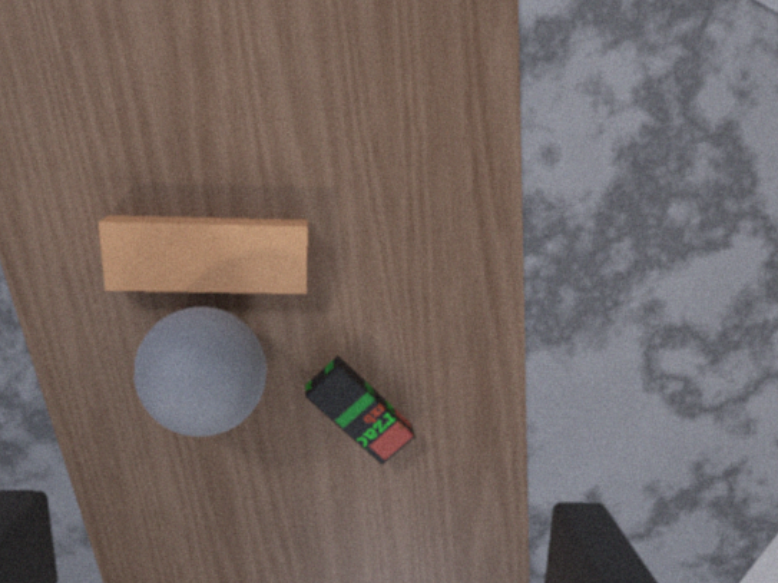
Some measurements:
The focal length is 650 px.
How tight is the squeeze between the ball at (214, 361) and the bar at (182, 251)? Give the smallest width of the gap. 7 mm.
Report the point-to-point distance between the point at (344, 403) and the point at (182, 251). 103 mm.
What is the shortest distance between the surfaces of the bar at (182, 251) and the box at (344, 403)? 39 mm.
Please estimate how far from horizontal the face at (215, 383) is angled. 24 deg.
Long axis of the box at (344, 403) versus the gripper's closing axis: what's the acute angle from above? 45 deg.
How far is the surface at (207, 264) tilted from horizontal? 0 deg.
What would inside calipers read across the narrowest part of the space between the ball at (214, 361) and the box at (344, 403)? 23 mm.
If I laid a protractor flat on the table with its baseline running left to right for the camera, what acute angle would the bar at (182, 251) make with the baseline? 3 deg.
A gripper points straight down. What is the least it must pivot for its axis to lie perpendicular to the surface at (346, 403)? 0 deg.
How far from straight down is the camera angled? 18 deg.
